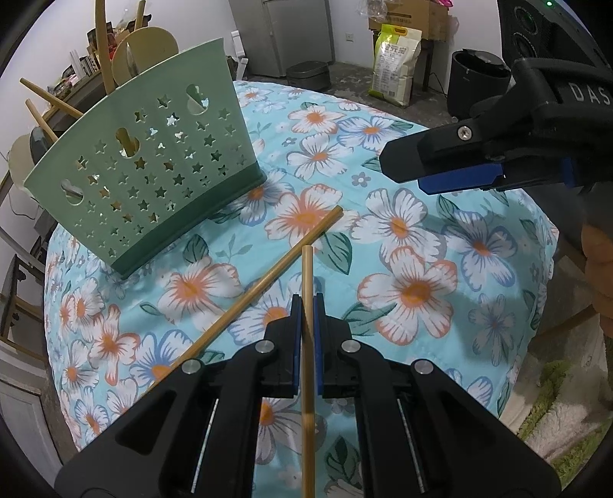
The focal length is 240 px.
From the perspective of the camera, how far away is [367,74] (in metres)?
1.507

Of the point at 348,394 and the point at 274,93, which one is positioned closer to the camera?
the point at 348,394

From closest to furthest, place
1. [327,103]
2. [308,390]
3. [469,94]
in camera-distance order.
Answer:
[308,390], [327,103], [469,94]

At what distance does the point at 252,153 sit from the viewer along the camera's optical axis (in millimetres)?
195

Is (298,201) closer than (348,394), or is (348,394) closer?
(348,394)

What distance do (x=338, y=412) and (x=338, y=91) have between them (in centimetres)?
167.5

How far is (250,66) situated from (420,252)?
2310 mm

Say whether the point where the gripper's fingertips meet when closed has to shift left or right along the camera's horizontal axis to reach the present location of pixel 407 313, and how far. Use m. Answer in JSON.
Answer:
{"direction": "right", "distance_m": 0.061}

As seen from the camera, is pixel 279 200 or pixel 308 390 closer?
pixel 308 390

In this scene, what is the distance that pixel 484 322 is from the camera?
0.118 metres

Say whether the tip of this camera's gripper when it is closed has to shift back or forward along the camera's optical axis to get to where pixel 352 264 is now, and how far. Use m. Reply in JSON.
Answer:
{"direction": "forward", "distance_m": 0.025}

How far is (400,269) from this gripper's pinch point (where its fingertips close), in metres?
0.067

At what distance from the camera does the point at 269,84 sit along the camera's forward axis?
34.7 cm

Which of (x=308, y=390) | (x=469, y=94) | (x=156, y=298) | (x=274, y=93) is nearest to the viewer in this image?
(x=308, y=390)

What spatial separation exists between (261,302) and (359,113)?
242mm

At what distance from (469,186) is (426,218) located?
0.158 feet

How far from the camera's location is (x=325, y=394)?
0.066 m

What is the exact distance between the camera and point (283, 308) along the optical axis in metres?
0.145

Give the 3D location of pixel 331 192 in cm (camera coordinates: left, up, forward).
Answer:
(-2.0, 4.3, 19.4)

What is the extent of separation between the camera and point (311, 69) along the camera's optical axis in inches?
46.95

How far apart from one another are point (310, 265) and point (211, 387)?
0.306 ft

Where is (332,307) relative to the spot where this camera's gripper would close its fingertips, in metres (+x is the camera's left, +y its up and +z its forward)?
(-0.015, -0.005, 0.011)

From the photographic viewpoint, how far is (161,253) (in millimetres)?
179

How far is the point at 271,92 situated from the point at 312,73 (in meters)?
1.224

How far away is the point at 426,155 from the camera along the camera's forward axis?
0.076 meters

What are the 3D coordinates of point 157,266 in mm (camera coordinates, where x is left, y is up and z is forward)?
(130, -20, 173)

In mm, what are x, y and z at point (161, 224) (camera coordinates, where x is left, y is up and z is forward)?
(128, 17, 177)
